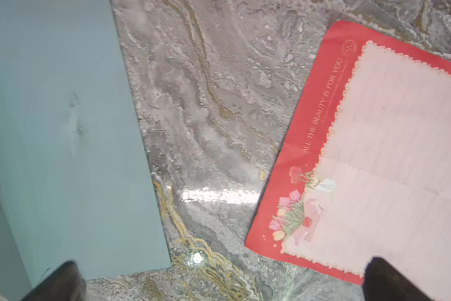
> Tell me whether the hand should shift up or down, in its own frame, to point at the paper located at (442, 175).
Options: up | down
down
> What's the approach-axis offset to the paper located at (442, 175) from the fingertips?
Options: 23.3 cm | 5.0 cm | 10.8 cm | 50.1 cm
10.8 cm
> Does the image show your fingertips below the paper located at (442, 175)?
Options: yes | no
yes
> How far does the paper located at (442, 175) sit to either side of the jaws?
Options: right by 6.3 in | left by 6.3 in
right by 6.3 in
